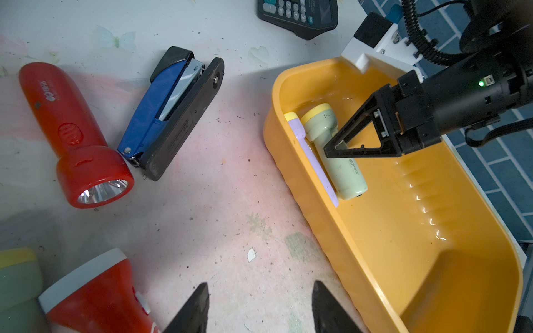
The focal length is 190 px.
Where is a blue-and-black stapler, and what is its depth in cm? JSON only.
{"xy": [184, 88], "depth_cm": 20.8}
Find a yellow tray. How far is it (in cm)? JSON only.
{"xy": [415, 242], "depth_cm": 29.0}
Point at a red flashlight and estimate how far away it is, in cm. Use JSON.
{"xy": [95, 177], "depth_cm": 14.2}
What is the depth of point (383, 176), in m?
0.306
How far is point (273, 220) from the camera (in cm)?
22.5
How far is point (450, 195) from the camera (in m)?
0.284
